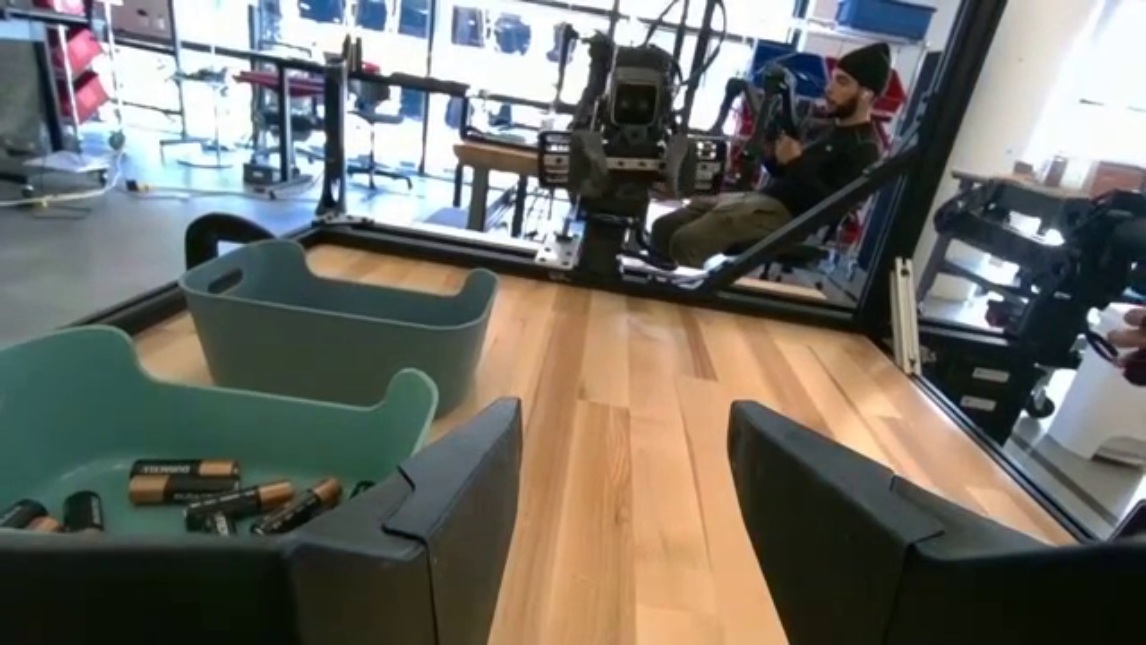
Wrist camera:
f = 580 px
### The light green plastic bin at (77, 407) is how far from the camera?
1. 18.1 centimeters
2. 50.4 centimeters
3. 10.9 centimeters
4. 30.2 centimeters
4.

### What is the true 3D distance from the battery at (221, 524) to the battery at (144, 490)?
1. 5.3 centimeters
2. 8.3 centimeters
1.

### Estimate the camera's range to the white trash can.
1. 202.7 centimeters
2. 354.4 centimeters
1.

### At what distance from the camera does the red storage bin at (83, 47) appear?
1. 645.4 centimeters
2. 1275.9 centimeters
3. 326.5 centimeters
3.

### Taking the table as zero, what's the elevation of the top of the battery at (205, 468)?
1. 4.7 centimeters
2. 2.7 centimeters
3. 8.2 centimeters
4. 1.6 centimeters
4.

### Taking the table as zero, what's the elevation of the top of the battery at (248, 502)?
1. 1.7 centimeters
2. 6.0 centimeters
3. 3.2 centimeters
1.

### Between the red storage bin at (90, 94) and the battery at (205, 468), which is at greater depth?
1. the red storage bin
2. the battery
1.

